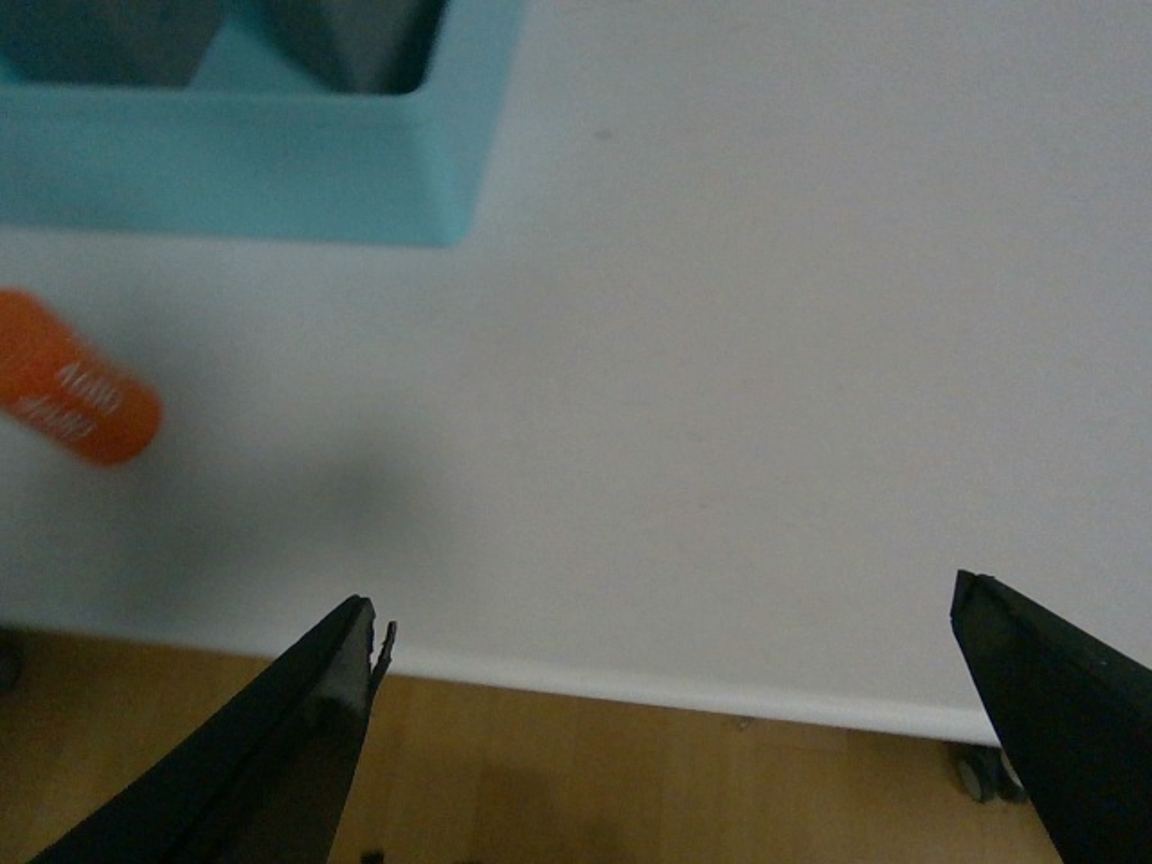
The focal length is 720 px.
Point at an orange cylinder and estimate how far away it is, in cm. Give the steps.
Location: (72, 405)
Endpoints: (28, 426), (90, 347)
Span in the image = sqrt((90 - 28)**2 + (426 - 347)**2) = 100 px
Physical span ~ 4.4 cm
Depth = focal length * physical span / span in the image = 720 * 4.4 / 100 = 31.7 cm
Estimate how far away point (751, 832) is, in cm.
87.8
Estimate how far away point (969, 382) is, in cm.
34.5
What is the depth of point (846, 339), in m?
0.359
